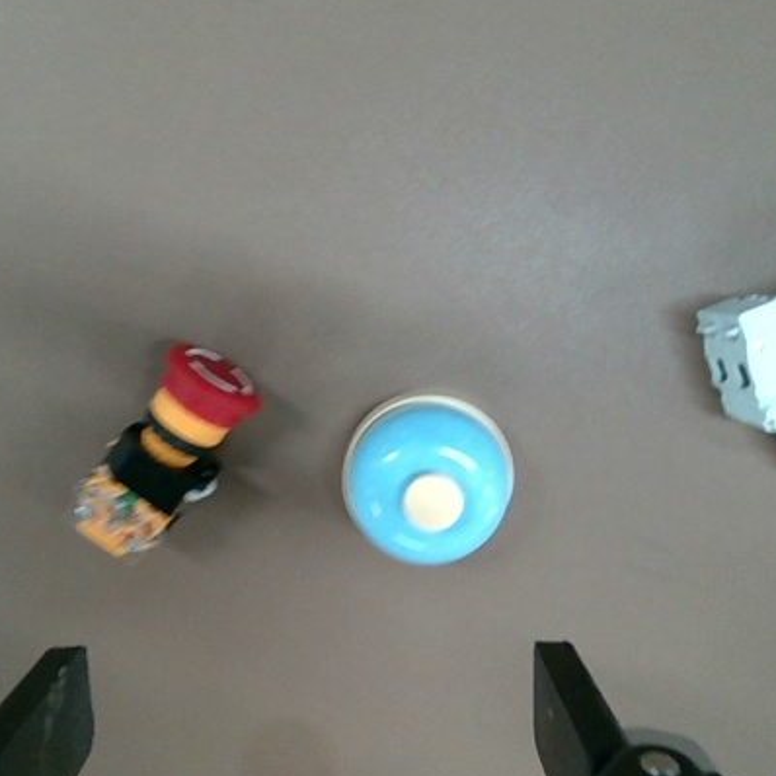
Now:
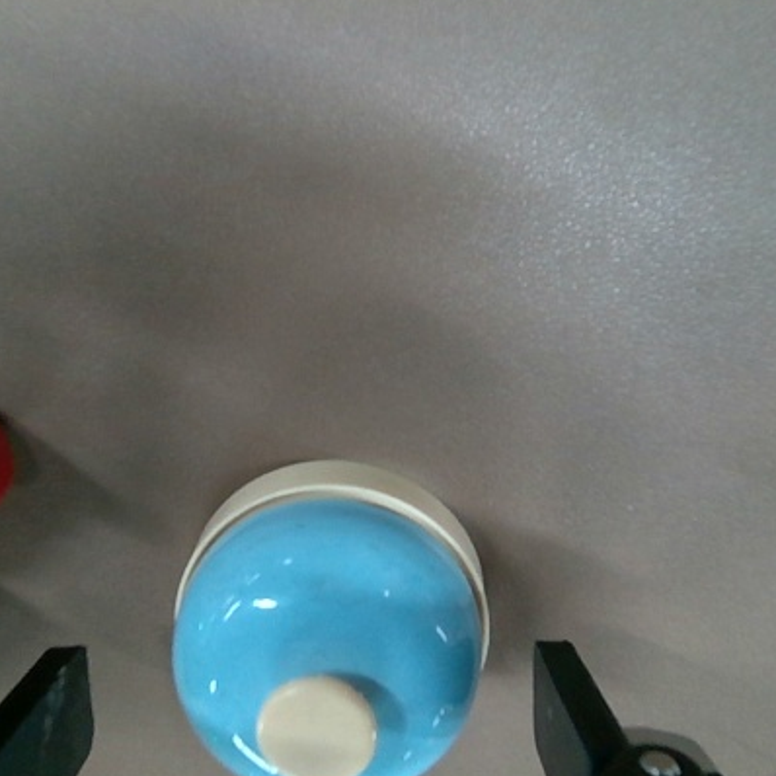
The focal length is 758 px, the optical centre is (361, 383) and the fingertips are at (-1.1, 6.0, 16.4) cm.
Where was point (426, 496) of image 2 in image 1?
[471, 403]
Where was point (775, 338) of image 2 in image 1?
[648, 315]
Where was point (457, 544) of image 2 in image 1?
[490, 424]
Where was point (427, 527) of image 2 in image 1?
[475, 415]
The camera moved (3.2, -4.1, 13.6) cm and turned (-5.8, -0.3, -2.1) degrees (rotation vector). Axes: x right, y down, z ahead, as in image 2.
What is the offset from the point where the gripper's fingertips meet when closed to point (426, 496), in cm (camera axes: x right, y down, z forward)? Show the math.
In image 1: (471, 403)
Lens distortion: small
Corrected for the turn = (471, 403) rotated by (5.8, 0.3, 2.1) degrees = (476, 330)
Shift in y = 330 - 496 = -166 px
Pixels from centre = 330 - 383 = -53 px
Depth = (focal length * move down - pixels from centre * move ahead) / shift = (758 * (-4.1) - (-53) * 13.6) / (-166) = (-3107.8 - (-720.8)) / (-166) = -2387 / (-166) = 14.4 cm
Right of the camera = (x - centre x) * depth / focal length = (426 - 361) * 14.4 / 758 = 1.2 cm
Down from the camera = (y - centre y) * depth / focal length = (496 - 383) * 14.4 / 758 = 2.1 cm
From the fingertips = (right, down, depth) - fingertips = (1.2, 2.1, 14.4) - (-1.1, 6.0, 16.4) = (2.3, -3.9, -2.0) cm
Between the fingers? no
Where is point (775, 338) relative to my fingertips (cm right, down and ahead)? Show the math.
In image 1: (648, 315)
Lens distortion: small
Corrected for the turn = (648, 315) rotated by (5.8, 0.3, 2.1) degrees = (660, 247)
Shift in x = 660 - 775 = -115 px
Pixels from centre = 660 - 361 = 299 px
Depth = (focal length * move right - pixels from centre * move ahead) / shift = (758 * 3.2 - 299 * 13.6) / (-115) = (2425.6 - 4066.4) / (-115) = -1640.8 / (-115) = 14.3 cm
Right of the camera = (x - centre x) * depth / focal length = (775 - 361) * 14.3 / 758 = 7.8 cm
Down from the camera = (y - centre y) * depth / focal length = (338 - 383) * 14.3 / 758 = -0.8 cm
From the fingertips = (right, down, depth) - fingertips = (7.8, -0.8, 14.3) - (-1.1, 6.0, 16.4) = (8.9, -6.8, -2.1) cm
Between the fingers? no
